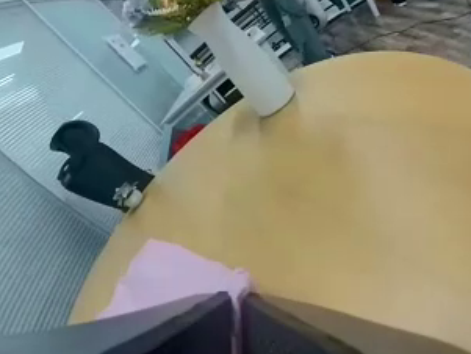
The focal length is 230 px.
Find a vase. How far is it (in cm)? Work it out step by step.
Pixel: (252, 69)
Edges: (226, 73), (258, 45)
Apparent size = √((258 - 226)² + (73 - 45)²) = 43 px
Actual size ≈ 8.1 cm
Distance = focal length × actual size / apparent size = 230 × 8.1 / 43 = 43.3 cm
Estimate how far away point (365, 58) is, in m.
0.365
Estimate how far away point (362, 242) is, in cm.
18.1
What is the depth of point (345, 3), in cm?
287.7
